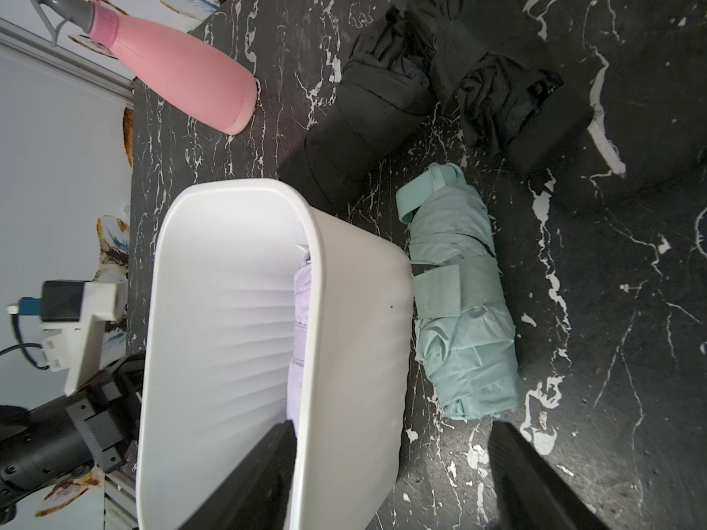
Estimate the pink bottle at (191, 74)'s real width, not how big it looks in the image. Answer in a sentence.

I'd estimate 6.8 centimeters.

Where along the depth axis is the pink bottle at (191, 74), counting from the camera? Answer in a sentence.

The pink bottle at (191, 74) sits about 33.0 centimeters away.

